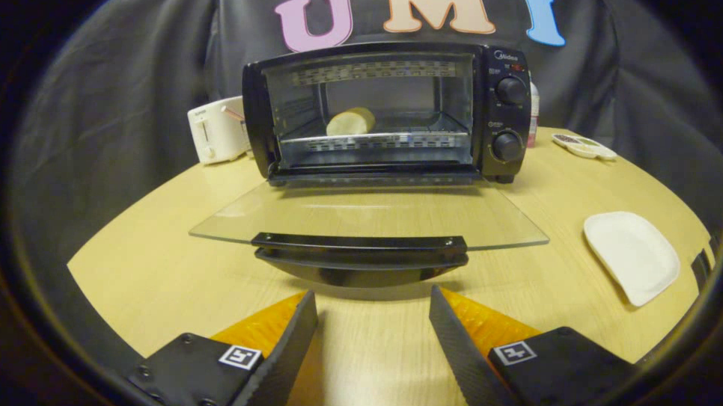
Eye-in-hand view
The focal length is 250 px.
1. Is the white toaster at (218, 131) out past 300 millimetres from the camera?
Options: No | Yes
Yes
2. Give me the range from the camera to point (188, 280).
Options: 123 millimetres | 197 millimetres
197 millimetres
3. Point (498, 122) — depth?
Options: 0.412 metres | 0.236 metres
0.236 metres
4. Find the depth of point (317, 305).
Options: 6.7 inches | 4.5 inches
6.7 inches
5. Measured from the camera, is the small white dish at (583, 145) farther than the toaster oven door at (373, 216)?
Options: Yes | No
Yes
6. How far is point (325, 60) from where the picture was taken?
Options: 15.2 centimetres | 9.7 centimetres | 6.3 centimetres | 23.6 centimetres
23.6 centimetres
